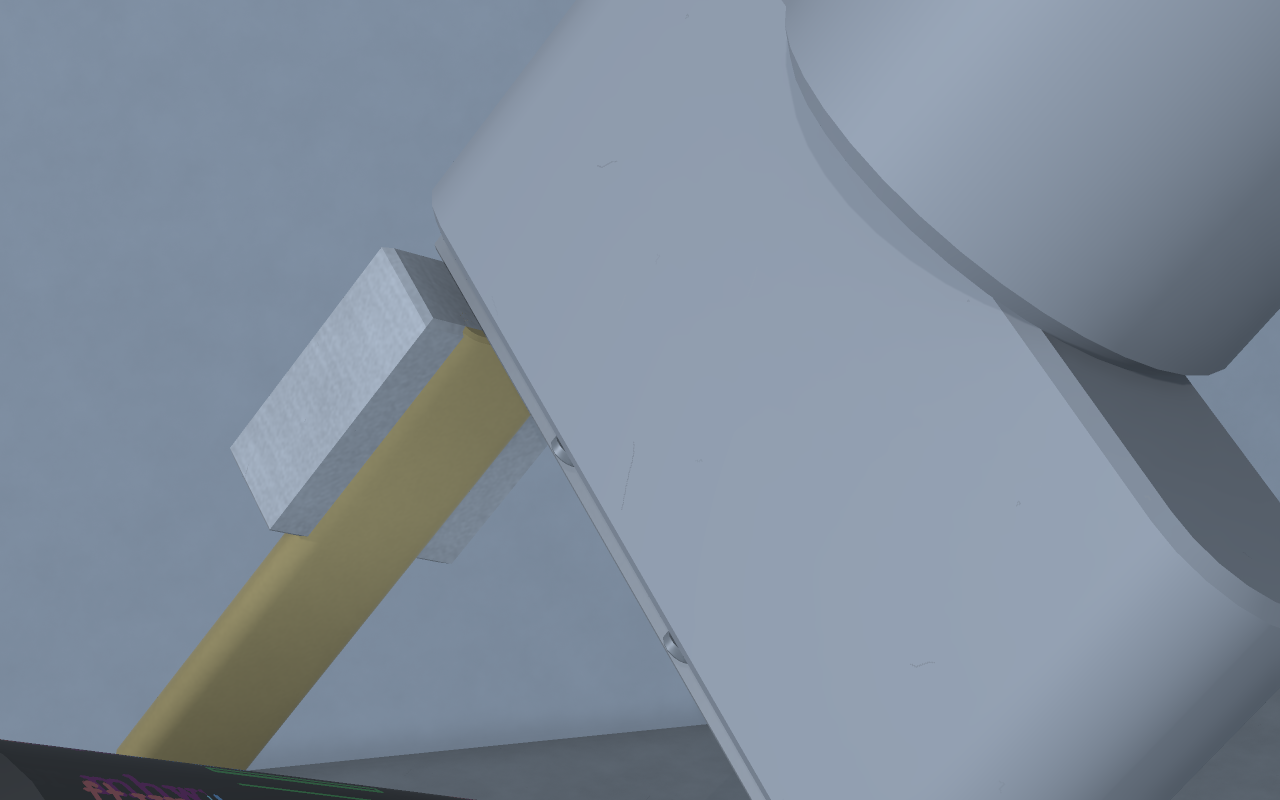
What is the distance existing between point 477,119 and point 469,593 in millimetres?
506

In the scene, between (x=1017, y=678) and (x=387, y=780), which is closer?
(x=1017, y=678)

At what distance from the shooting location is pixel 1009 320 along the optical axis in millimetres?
381

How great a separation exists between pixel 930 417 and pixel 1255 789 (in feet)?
10.523

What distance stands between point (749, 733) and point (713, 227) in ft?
0.207

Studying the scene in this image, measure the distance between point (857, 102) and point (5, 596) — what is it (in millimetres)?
3143

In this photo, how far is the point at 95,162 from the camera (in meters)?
3.324

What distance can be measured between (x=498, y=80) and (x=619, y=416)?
2.989 meters

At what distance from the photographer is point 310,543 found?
471 millimetres

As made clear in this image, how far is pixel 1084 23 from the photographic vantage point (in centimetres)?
36.2

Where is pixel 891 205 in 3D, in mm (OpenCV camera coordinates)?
(28, -22, 378)

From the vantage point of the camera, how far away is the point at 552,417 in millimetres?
432

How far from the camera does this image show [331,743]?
3.576m

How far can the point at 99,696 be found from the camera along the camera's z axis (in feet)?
11.479

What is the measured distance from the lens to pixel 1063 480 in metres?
0.372

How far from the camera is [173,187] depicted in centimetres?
335.0

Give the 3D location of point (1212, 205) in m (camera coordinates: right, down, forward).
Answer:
(0.062, -0.021, 0.369)

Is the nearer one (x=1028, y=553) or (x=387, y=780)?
(x=1028, y=553)

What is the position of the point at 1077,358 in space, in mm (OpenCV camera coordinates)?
(49, -5, 380)

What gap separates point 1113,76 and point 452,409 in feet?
0.427
